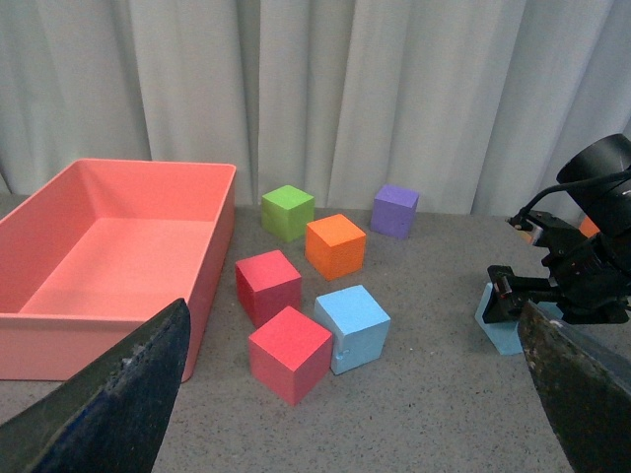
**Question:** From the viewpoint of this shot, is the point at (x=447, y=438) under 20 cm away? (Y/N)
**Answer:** N

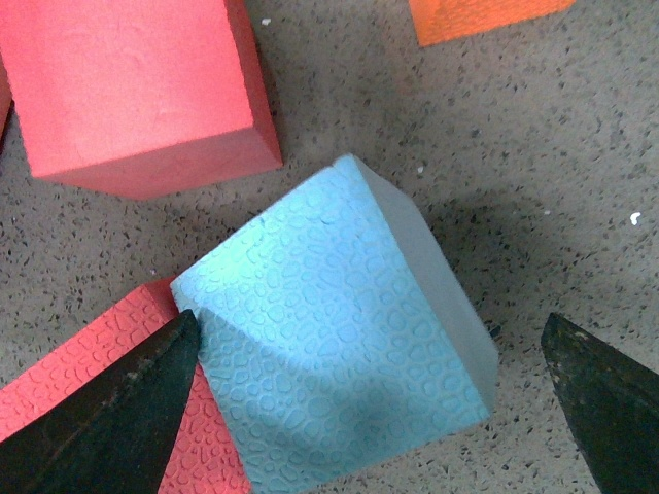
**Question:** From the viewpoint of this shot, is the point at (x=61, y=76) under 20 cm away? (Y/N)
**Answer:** Y

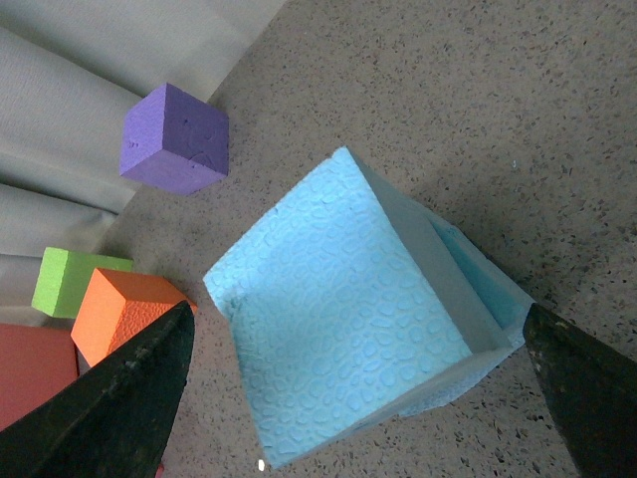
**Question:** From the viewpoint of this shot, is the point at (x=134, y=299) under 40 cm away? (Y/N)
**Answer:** Y

